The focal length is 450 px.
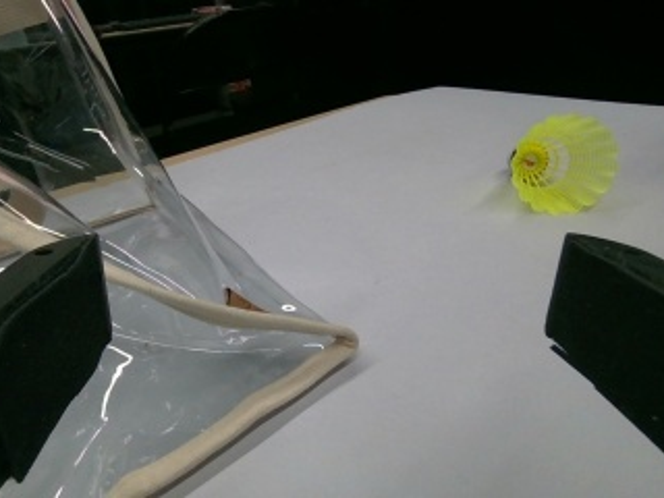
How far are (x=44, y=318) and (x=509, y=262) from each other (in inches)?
9.70

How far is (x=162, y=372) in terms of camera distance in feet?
0.630

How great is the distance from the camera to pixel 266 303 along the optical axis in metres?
0.236

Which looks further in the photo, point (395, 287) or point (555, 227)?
point (555, 227)

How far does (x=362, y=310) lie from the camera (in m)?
0.232

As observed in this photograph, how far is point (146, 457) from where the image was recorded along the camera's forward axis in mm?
155

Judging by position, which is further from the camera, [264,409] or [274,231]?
[274,231]

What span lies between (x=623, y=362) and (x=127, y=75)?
4.432ft

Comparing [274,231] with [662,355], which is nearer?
[662,355]

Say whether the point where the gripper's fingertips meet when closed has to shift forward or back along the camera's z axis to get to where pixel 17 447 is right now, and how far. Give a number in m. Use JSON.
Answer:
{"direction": "back", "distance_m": 0.053}

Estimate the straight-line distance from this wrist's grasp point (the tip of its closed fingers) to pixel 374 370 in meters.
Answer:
0.099

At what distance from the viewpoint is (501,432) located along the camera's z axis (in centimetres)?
16.7

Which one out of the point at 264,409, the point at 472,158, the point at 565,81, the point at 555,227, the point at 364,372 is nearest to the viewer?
the point at 264,409

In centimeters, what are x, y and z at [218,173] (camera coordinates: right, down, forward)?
(-10.7, -7.2, 42.0)

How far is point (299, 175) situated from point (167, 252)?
0.155 metres

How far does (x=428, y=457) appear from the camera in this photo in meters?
0.159

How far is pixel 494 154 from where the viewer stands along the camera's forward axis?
42.5 cm

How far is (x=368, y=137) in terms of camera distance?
0.489m

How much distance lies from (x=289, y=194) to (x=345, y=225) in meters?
0.073

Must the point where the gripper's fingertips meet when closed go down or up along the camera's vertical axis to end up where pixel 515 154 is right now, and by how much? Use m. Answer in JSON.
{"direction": "up", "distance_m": 0.068}

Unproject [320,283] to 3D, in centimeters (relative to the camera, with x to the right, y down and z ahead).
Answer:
(-0.7, 1.9, 25.4)

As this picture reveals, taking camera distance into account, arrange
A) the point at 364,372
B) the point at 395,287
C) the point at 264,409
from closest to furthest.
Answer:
the point at 264,409
the point at 364,372
the point at 395,287

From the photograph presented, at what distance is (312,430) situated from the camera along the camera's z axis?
6.64 inches

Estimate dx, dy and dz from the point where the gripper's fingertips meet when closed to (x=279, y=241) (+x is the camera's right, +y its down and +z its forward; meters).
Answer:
(-0.036, -0.007, 0.185)

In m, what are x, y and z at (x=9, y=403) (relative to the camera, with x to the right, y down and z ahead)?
(-0.043, 0.021, 0.057)

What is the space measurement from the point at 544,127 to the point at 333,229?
0.157 m
